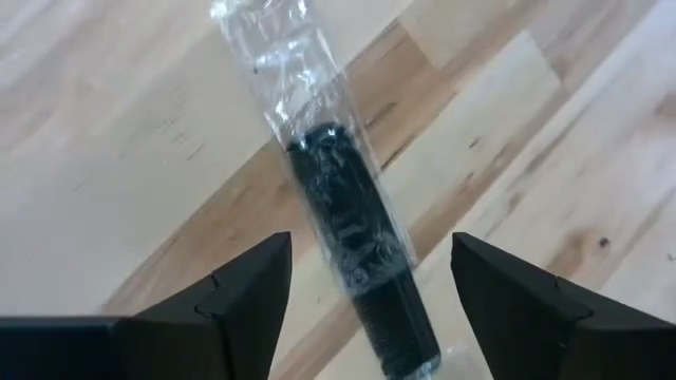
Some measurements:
Tell me how far into the scene pixel (536, 127) sits, measured from the camera. (in centimetres) Answer: approx. 16.7 centimetres
Pixel (430, 173) vs pixel (40, 204): is the first one farther from the camera? Answer: yes
Estimate the real-world distance between pixel (481, 17) and pixel (583, 108). (in centimetres) Answer: approx. 7.4 centimetres
Let me know the depth of pixel (340, 48). (in centimetres) Answer: approx. 13.9 centimetres
Looking at this photo, what's the depth of pixel (583, 108)? (in centimetres) Answer: approx. 17.4 centimetres
